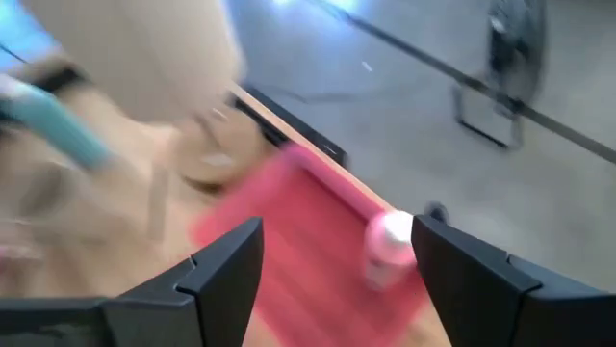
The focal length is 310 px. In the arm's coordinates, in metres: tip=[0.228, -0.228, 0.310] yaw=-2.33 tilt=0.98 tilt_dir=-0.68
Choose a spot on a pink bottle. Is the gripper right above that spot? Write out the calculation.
Pink bottle: pixel (390, 254)
Where the gripper would land: (354, 344)
Offset right in the image ~ 0.037 m
Offset up in the image ~ 0.054 m
Image right, in the arm's axes = (cos(yaw), sin(yaw)) = (cos(-2.33), sin(-2.33)) = (-0.688, -0.725)
Image up, in the arm's axes = (-sin(yaw), cos(yaw)) = (0.725, -0.688)
Move = offset right * image right + offset up * image up = 0.037 * (-0.688, -0.725) + 0.054 * (0.725, -0.688) = (0.014, -0.064) m
New position = tip + move = (0.228, -0.228) + (0.014, -0.064) = (0.242, -0.292) m
Distance to move = sqrt(0.014**2 + (-0.064)**2) = 0.066 m
Lined up (within 0.02 m)? 0.066 >= 0.02, so no
